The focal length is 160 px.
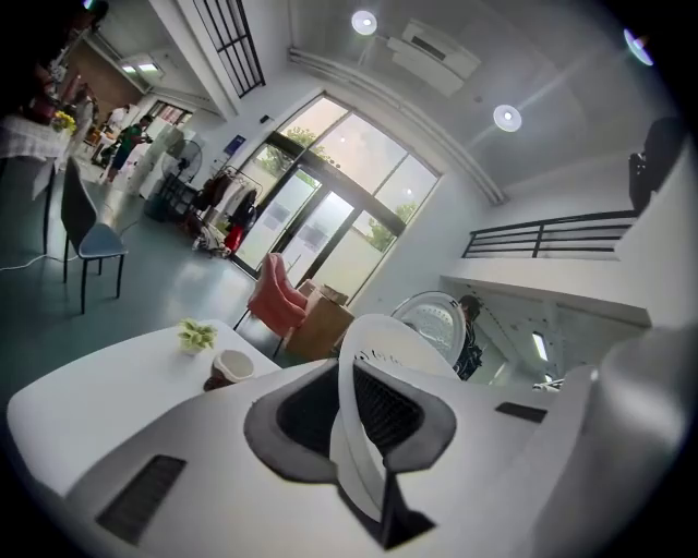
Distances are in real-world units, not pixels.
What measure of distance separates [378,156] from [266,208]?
258.6 centimetres

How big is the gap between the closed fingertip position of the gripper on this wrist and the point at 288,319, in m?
1.57

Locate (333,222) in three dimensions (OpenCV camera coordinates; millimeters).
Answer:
(-197, -1120, 3075)

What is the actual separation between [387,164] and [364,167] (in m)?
0.53

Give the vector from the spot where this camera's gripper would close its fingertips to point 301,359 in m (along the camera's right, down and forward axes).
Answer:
(-0.522, 0.916, 1.778)

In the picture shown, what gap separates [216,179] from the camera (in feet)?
7.05

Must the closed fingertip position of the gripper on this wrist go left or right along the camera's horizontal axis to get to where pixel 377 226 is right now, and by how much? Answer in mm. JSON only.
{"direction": "right", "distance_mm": 688}

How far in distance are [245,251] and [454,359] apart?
3.47 metres

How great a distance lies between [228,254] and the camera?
109.07 inches

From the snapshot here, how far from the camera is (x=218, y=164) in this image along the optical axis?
231.5cm

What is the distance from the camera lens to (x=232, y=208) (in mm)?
2234

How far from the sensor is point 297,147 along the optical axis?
8.938 ft

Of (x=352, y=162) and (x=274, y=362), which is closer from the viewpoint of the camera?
(x=274, y=362)

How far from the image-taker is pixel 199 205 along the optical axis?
223.2 centimetres

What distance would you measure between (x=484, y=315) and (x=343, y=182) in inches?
179.21

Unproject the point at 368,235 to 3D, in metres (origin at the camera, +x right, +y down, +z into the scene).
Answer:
(0.492, -0.895, 3.197)

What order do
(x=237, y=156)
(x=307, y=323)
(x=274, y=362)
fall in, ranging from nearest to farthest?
(x=274, y=362), (x=307, y=323), (x=237, y=156)

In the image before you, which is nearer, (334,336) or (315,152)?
(334,336)

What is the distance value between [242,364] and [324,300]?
1497mm

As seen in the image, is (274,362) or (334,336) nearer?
(274,362)

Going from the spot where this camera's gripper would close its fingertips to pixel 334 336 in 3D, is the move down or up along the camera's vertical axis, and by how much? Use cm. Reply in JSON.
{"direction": "down", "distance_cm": 64.3}

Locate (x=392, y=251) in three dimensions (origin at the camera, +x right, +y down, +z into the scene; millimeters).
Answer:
(918, -558, 3007)

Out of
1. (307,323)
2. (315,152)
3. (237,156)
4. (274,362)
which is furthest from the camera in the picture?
(315,152)

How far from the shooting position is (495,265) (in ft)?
6.48

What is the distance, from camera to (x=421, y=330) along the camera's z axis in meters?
0.37

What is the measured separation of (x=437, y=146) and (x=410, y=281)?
306.5 centimetres

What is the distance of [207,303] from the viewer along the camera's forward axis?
4.925ft
